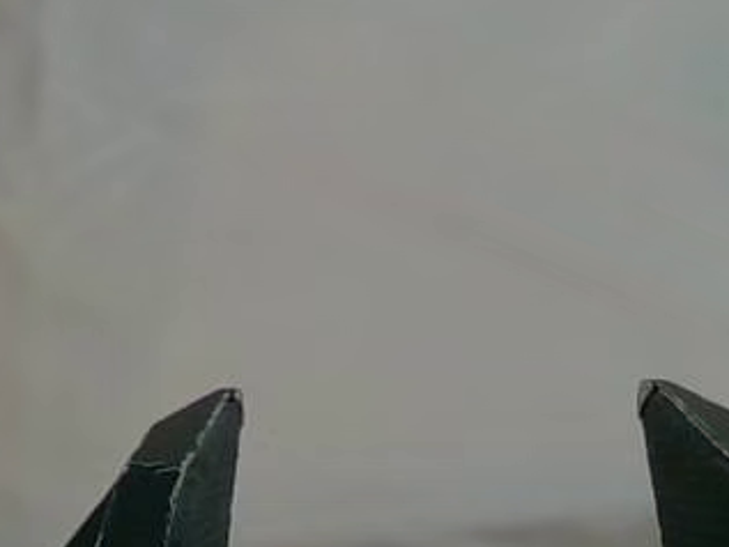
| point (31, 437)/point (645, 162) closer to camera | Point (31, 437). |
| point (277, 260) depth estimate | 37 centimeters. |
| straight-line distance point (493, 132) to point (277, 260) | 12 centimeters. |
| point (127, 320) distance from lens | 34 centimeters. |
| depth at point (691, 88) | 45 centimeters. |
| lens-to-point (265, 244) distance | 37 centimeters. |
| measured depth of point (493, 132) | 42 centimeters. |
